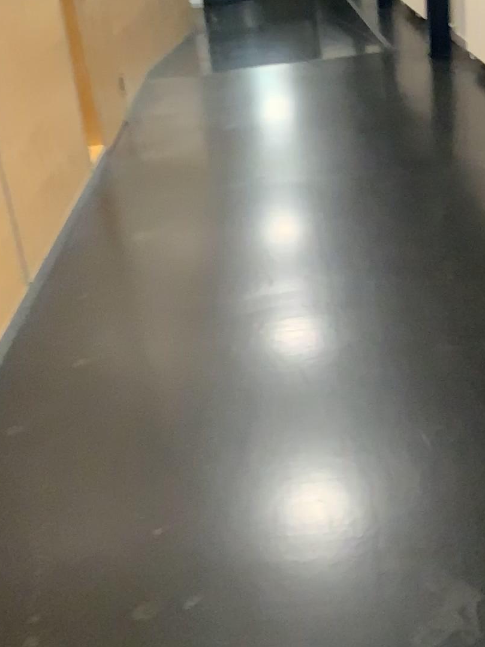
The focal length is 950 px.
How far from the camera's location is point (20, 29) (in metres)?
4.07

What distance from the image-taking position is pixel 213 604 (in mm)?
2075

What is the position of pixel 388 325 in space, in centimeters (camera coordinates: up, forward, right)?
(-1, 320, 49)

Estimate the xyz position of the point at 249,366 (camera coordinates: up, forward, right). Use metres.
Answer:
(-0.14, 3.06, 0.02)

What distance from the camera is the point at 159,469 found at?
258cm

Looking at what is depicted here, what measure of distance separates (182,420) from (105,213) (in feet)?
6.96

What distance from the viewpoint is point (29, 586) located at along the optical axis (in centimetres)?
220

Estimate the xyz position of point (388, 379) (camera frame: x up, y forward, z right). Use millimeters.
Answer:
(-167, 2873, 439)

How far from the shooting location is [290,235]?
13.4ft

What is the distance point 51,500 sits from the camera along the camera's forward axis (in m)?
2.50

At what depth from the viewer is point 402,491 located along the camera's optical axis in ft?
7.72

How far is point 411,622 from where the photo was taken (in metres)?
1.96

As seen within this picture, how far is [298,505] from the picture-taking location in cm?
235
